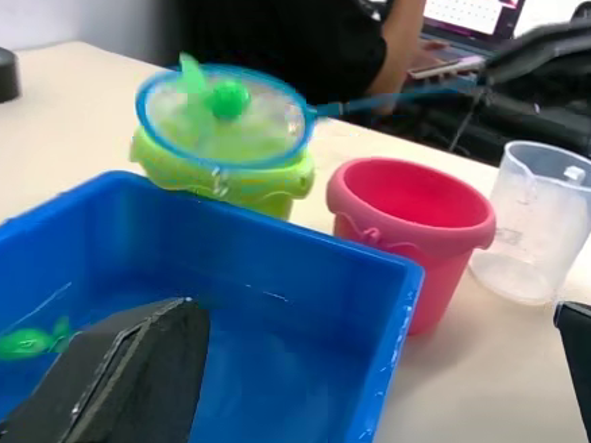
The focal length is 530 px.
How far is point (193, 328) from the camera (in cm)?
9.1
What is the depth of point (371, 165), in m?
0.37
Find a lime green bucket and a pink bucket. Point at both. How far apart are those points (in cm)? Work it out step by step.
Lime green bucket: pixel (267, 192), depth: about 31.1 cm
Pink bucket: pixel (369, 210), depth: about 30.7 cm
Offset across the image: about 6.0 cm
Depth offset = 31.1 - 30.7 = 0.4 cm
Distance = sqrt(offset across the image^2 + depth offset^2) = sqrt(6.0^2 + 0.4^2) = 6.0 cm
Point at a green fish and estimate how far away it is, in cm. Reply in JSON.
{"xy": [27, 342], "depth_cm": 25.1}
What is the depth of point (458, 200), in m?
0.39
